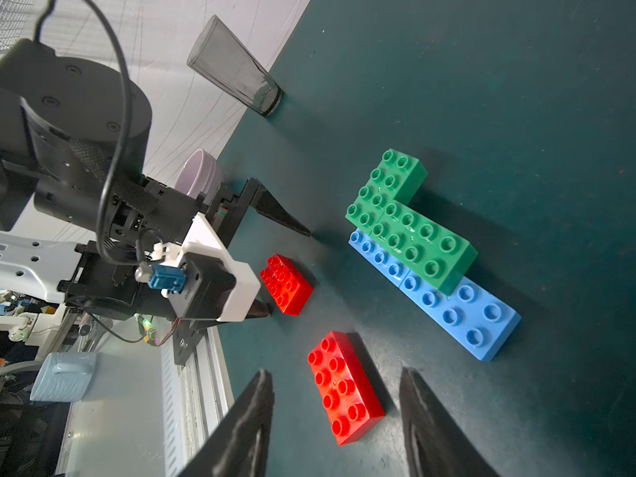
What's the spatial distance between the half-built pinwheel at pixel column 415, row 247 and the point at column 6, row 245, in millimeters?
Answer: 440 millimeters
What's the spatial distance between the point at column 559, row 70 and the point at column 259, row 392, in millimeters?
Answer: 272 millimeters
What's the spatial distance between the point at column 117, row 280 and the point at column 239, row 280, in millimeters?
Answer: 283 millimeters
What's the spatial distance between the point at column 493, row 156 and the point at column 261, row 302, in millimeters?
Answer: 254 millimeters
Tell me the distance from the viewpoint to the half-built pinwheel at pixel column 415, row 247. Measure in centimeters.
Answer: 16.8 centimeters
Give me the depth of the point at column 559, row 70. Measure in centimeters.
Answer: 18.8 centimeters
